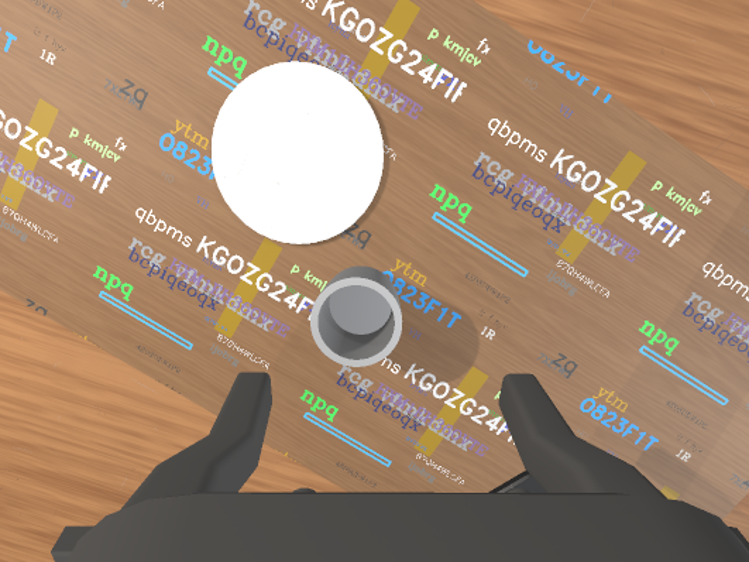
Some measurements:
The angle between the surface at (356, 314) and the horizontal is 0°.
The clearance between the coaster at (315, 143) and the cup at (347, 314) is 0.8 in.
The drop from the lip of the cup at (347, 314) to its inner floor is 1.8 in.
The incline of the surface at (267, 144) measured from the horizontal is 0°.
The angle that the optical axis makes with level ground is 80°.
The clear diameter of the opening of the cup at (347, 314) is 1.6 in.
